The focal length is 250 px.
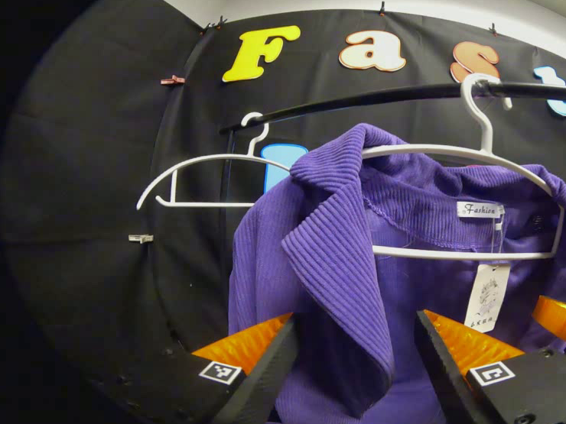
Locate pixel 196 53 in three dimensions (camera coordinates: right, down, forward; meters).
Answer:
(-0.495, -0.821, 0.896)

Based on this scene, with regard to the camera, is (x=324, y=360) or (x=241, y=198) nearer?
(x=324, y=360)

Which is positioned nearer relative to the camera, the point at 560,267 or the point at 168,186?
the point at 560,267

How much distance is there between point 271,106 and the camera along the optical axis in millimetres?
761

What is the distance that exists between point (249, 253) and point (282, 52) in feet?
2.996

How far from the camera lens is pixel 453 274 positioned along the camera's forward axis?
169 mm

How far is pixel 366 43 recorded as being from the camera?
0.650 m

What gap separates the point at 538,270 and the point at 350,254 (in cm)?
22.3

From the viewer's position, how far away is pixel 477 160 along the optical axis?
15.9cm

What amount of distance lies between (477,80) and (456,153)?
0.289 feet

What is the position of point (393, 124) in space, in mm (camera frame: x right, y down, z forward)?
(311, -295, 622)

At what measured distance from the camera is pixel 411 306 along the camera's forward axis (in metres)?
0.190

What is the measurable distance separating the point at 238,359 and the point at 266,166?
0.736 meters

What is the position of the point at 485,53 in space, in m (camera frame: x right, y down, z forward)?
(0.671, -0.683, 0.475)

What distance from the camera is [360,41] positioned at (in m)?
0.654

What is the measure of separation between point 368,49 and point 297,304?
90.6 cm

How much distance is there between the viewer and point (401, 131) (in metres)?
0.614

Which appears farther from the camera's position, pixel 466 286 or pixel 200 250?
pixel 200 250

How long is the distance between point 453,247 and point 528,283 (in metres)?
0.115

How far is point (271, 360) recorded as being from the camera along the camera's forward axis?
9.2cm
